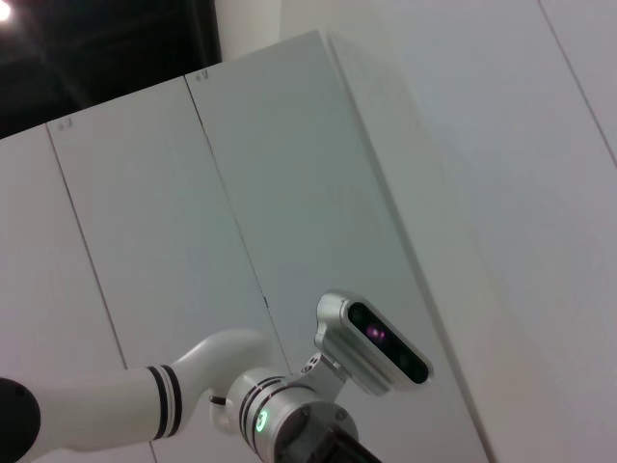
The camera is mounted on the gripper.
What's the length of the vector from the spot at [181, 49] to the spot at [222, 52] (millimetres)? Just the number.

670

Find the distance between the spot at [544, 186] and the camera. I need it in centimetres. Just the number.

74.3

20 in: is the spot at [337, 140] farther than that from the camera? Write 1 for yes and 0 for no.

1

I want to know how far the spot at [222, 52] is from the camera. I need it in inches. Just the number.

117.3

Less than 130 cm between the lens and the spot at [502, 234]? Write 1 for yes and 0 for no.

1

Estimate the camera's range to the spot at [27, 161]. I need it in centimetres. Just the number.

144.7

